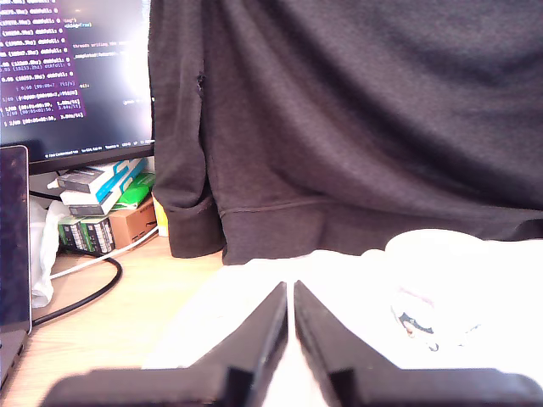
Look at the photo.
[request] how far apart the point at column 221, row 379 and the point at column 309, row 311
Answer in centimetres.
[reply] Straight line: 5.2 cm.
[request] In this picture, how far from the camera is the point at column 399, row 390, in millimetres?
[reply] Looks like 53 mm.
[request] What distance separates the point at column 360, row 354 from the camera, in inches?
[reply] The point at column 360, row 354 sits about 3.3 in away.
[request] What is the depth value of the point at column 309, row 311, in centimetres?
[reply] 10.5 cm, roughly.
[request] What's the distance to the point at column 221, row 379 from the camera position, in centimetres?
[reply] 5.6 cm from the camera.
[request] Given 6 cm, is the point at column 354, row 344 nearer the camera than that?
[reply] no
